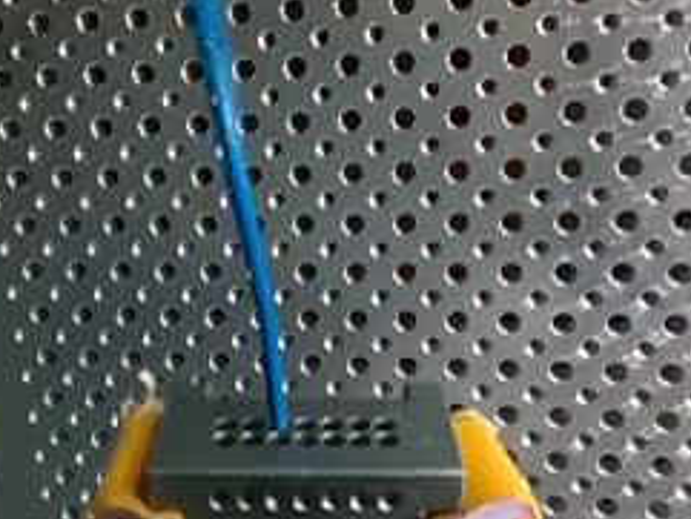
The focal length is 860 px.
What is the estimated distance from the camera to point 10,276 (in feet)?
1.210

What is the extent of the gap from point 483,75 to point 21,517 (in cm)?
29.4

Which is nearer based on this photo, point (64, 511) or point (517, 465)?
point (517, 465)

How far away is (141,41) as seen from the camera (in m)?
0.333

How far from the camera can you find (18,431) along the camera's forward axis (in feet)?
1.284

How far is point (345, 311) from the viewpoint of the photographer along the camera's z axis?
35.2 centimetres

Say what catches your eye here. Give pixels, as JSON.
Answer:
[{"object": "connector", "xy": [308, 480]}, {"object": "blue cable", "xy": [248, 187]}]

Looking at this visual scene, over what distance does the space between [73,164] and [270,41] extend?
9.6cm

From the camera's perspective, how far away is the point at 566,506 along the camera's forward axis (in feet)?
1.194

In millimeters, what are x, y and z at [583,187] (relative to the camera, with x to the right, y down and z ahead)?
(87, -26, 326)

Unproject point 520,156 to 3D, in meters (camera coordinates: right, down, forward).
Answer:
(0.064, -0.038, 0.326)

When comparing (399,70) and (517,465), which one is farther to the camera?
(517,465)

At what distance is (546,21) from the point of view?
316 millimetres

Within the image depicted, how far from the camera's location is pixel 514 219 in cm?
33.8

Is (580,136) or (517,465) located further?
(517,465)

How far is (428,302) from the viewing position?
1.146ft

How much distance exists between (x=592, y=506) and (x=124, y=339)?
0.210 m

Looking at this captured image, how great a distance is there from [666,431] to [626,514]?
0.134ft
